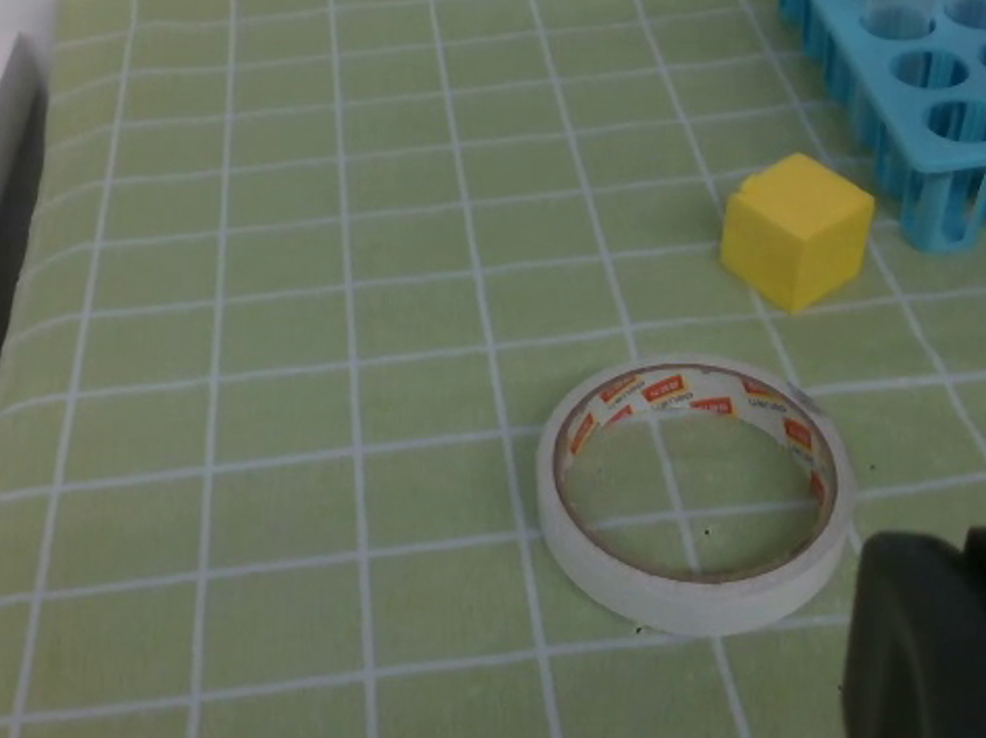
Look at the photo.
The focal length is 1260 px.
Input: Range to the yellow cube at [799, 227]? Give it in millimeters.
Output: 446 mm
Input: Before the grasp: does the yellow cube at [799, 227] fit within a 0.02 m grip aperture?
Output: nope
